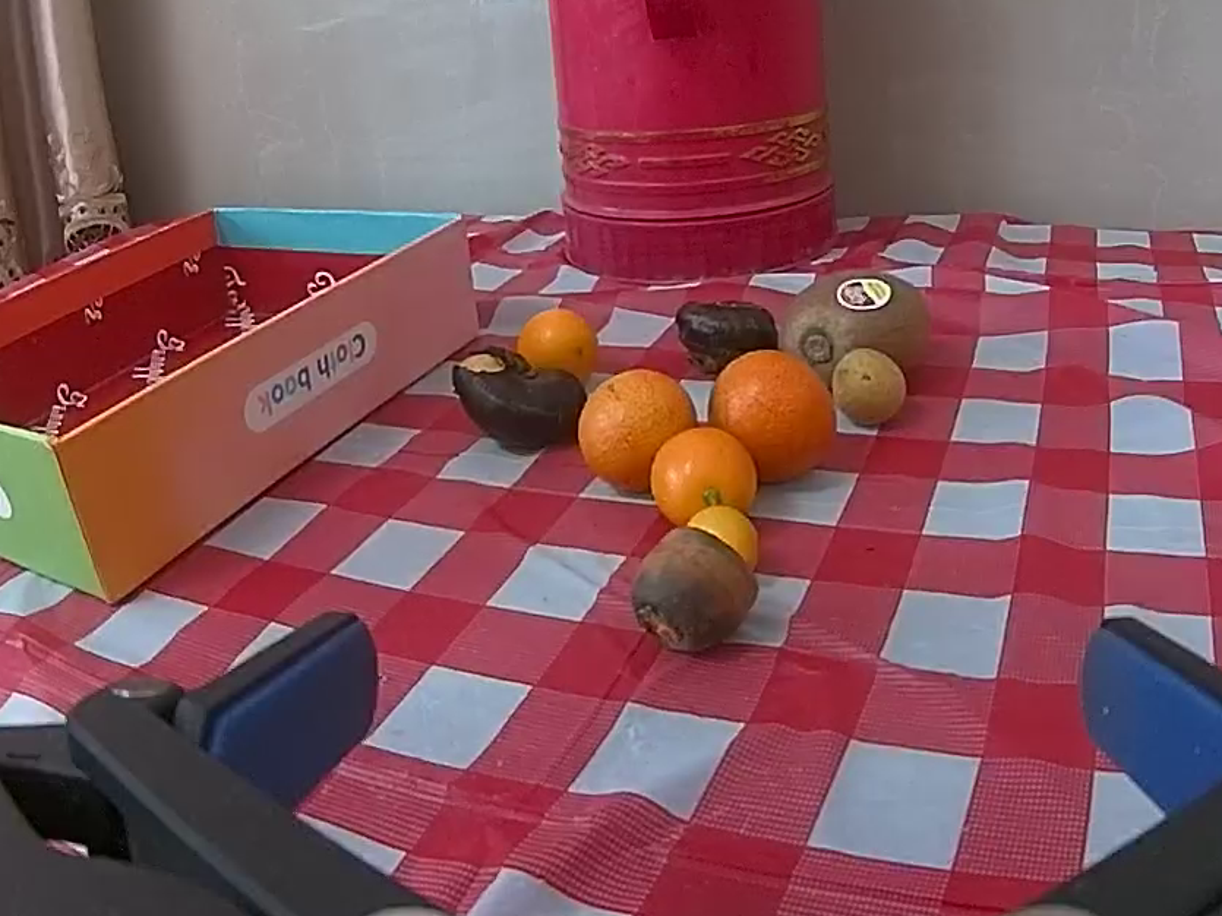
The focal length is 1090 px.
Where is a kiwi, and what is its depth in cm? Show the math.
Location: (846, 316)
Edge pixels: (785, 325), (930, 325)
Size in pixels = 930 - 785 = 145 px
Real size ~ 5.4 cm
Distance from the camera = focal length * real size / size in pixels = 1090 * 5.4 / 145 = 40.6 cm
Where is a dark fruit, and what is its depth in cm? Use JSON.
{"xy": [529, 408], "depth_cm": 37.6}
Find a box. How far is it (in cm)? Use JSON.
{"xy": [163, 441], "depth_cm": 31.3}
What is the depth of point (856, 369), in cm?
37.8
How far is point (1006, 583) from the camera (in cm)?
29.1
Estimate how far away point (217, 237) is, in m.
0.53
